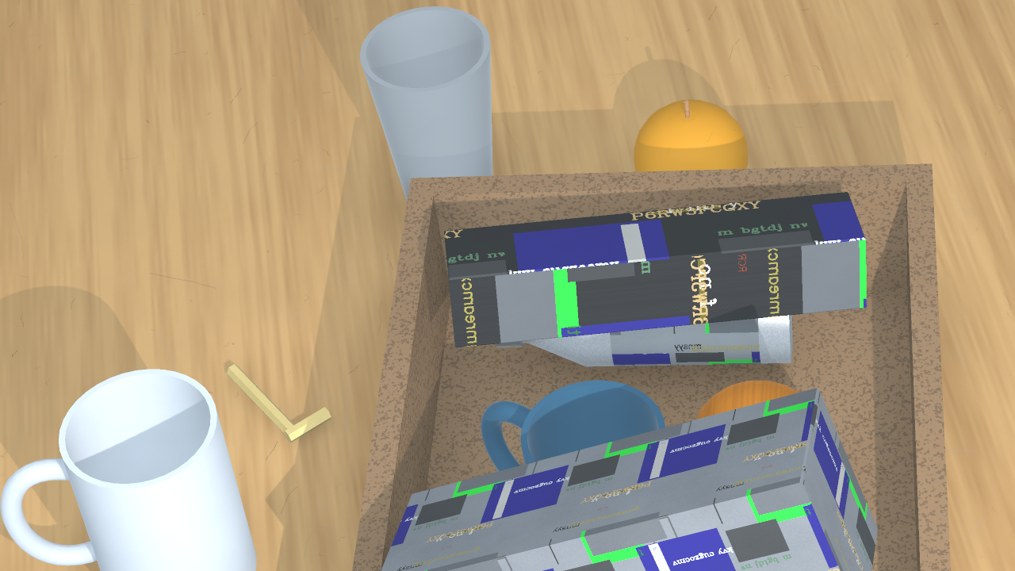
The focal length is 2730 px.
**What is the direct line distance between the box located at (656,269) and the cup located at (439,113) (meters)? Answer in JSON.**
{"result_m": 0.18}

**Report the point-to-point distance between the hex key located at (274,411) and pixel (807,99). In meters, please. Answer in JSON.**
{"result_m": 0.35}

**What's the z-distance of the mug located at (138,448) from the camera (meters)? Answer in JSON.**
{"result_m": 1.30}

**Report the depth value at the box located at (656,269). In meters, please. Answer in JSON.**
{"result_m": 1.28}

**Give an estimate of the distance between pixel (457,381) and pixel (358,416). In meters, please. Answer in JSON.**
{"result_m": 0.05}

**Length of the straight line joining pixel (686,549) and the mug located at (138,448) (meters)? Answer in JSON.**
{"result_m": 0.31}

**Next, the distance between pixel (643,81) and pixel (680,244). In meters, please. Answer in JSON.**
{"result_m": 0.26}

